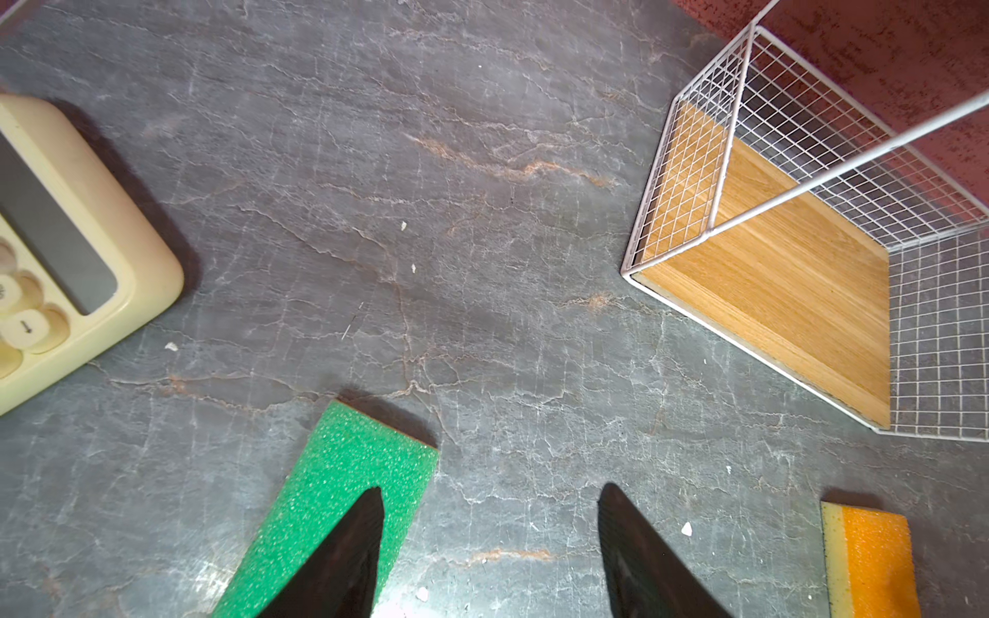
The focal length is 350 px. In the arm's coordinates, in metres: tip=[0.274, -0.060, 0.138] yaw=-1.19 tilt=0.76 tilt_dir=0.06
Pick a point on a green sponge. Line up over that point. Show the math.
Green sponge: pixel (355, 456)
Going straight down, the gripper lands at: (430, 453)
Gap right in the image ~ -0.040 m
Gap up in the image ~ 0.001 m
Image right, in the arm's axes = (cos(yaw), sin(yaw)) = (cos(-1.19), sin(-1.19)) = (0.372, -0.928)
Image up, in the arm's axes = (-sin(yaw), cos(yaw)) = (0.928, 0.372)
Move = gap right * image right + gap up * image up = -0.040 * (0.372, -0.928) + 0.001 * (0.928, 0.372) = (-0.014, 0.037) m
Target = tip + move = (0.274, -0.060) + (-0.014, 0.037) = (0.260, -0.023) m
Length of the move = sqrt((-0.014)**2 + 0.037**2) = 0.040 m
Lined up before the move (within 0.02 m)? 0.040 >= 0.02, so no
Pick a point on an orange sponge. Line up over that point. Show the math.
Orange sponge: pixel (867, 535)
Going straight down, the gripper lands at: (430, 453)
Gap right in the image ~ 0.360 m
Gap up in the image ~ -0.076 m
Image right, in the arm's axes = (cos(yaw), sin(yaw)) = (cos(-1.19), sin(-1.19)) = (0.372, -0.928)
Image up, in the arm's axes = (-sin(yaw), cos(yaw)) = (0.928, 0.372)
Move = gap right * image right + gap up * image up = 0.360 * (0.372, -0.928) + (-0.076) * (0.928, 0.372) = (0.063, -0.362) m
Target = tip + move = (0.274, -0.060) + (0.063, -0.362) = (0.337, -0.422) m
Length of the move = sqrt(0.063**2 + (-0.362)**2) = 0.367 m
Lined up before the move (within 0.02 m)? 0.367 >= 0.02, so no
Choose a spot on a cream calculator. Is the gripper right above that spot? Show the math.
Cream calculator: pixel (90, 273)
Going straight down, the gripper lands at: (430, 453)
Gap right in the image ~ -0.166 m
Gap up in the image ~ 0.084 m
Image right, in the arm's axes = (cos(yaw), sin(yaw)) = (cos(-1.19), sin(-1.19)) = (0.372, -0.928)
Image up, in the arm's axes = (-sin(yaw), cos(yaw)) = (0.928, 0.372)
Move = gap right * image right + gap up * image up = -0.166 * (0.372, -0.928) + 0.084 * (0.928, 0.372) = (0.016, 0.185) m
Target = tip + move = (0.274, -0.060) + (0.016, 0.185) = (0.290, 0.125) m
Length of the move = sqrt(0.016**2 + 0.185**2) = 0.186 m
Lined up (within 0.02 m)? 0.186 >= 0.02, so no
